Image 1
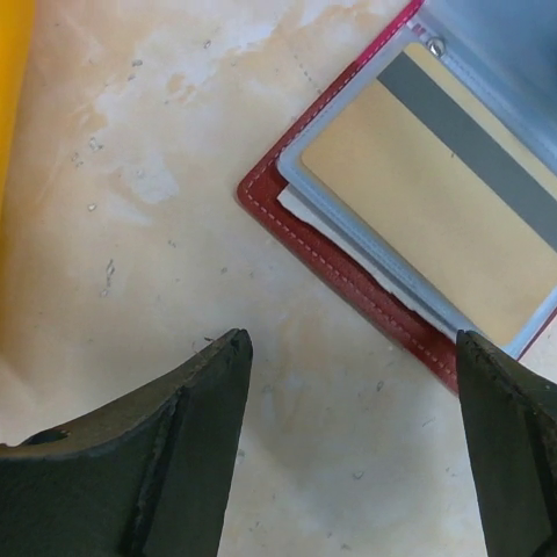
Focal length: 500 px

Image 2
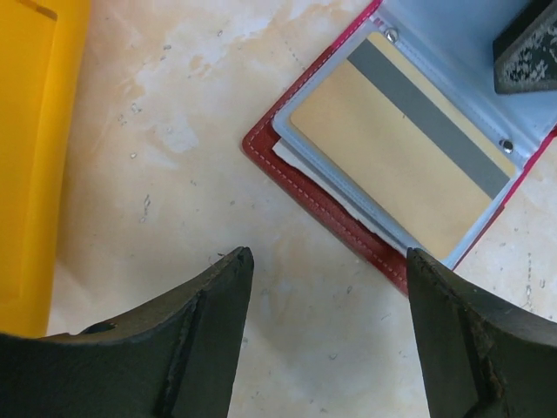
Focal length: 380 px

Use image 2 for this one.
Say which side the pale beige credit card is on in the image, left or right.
right
